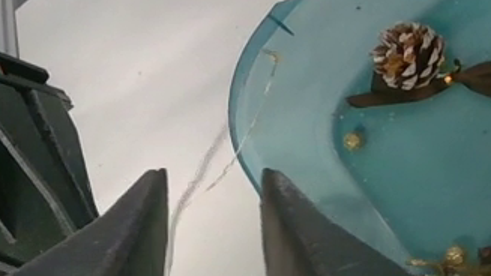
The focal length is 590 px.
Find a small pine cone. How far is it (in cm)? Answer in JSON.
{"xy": [410, 53], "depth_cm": 36.6}
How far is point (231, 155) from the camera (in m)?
0.475
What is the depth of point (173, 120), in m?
0.523
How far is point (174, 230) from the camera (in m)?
0.487
